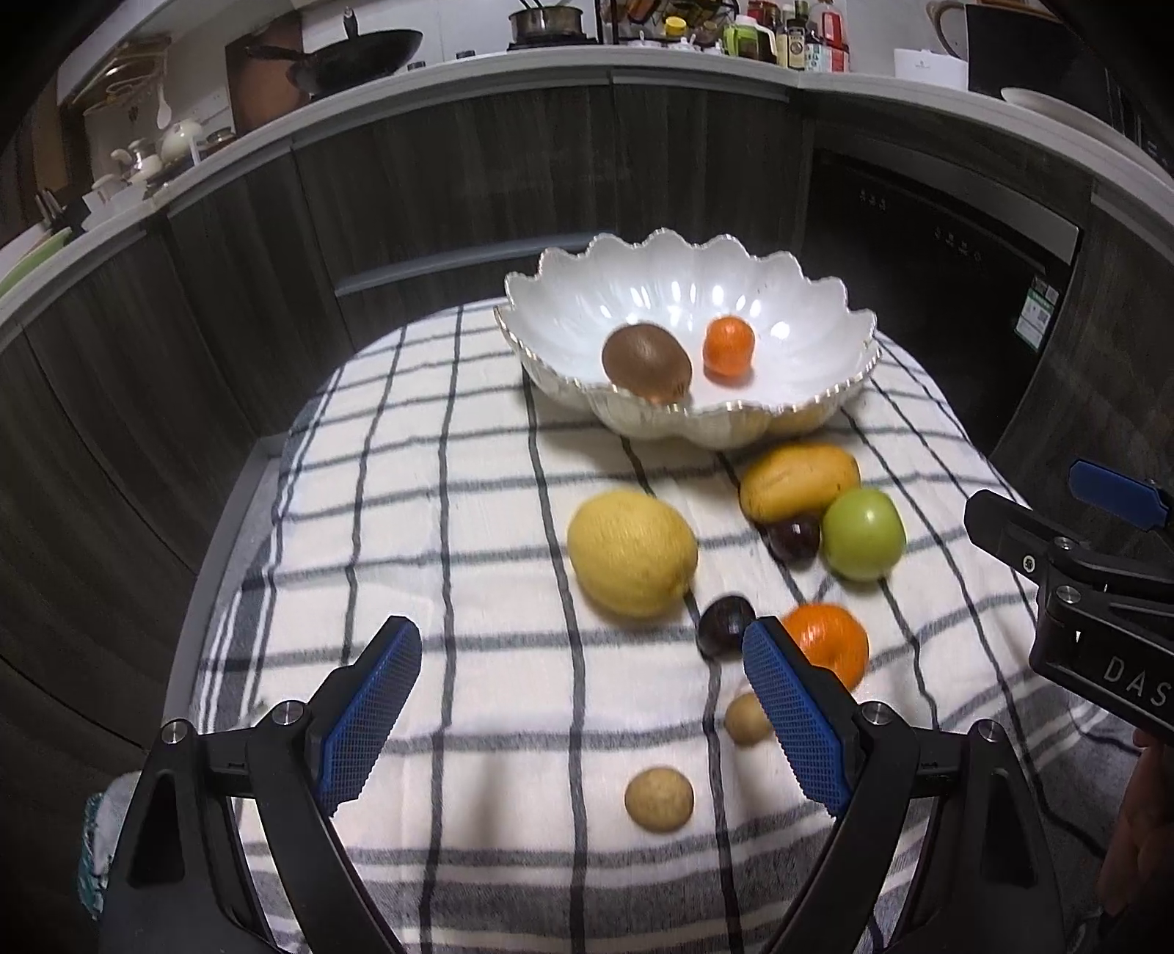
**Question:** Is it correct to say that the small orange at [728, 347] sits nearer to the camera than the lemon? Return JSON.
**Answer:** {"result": "no"}

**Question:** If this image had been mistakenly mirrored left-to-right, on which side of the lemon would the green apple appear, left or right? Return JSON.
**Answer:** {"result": "left"}

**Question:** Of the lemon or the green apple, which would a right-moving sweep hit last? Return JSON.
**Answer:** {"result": "the green apple"}

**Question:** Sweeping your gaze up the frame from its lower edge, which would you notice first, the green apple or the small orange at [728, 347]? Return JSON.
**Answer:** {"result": "the green apple"}

